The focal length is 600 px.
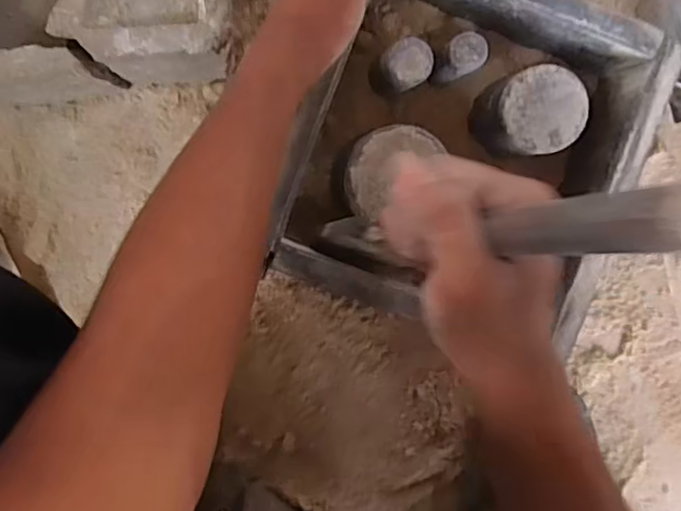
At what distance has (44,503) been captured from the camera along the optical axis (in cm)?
15.4

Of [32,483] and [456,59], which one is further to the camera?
[456,59]

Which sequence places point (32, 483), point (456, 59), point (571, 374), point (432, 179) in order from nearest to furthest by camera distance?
point (32, 483) < point (432, 179) < point (456, 59) < point (571, 374)

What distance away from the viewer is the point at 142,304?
0.662 feet

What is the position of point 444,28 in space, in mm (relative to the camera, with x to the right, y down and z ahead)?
(75, -173, 461)

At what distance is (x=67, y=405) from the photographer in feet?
0.582

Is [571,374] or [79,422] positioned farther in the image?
[571,374]

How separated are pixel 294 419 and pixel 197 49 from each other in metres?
0.338

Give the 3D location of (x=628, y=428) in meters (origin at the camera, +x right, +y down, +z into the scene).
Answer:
(0.255, 0.156, 0.613)

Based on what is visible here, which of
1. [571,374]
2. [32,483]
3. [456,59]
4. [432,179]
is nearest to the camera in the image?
[32,483]

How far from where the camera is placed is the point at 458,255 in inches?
10.06

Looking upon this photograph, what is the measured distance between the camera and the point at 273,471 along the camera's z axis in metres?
0.555

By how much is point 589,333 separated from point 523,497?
0.329m

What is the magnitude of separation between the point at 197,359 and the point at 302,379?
1.152ft

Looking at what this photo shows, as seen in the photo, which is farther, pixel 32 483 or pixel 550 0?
pixel 550 0

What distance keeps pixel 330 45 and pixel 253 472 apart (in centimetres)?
38.3

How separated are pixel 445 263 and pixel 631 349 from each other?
1.372 feet

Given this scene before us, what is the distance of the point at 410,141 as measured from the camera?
413mm

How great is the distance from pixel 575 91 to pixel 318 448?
1.192 feet

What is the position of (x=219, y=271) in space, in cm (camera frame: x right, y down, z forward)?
(-5.0, 0.6, 23.7)

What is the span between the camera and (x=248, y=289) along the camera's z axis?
0.852ft

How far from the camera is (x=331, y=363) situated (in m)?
0.563

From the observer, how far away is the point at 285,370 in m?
0.547
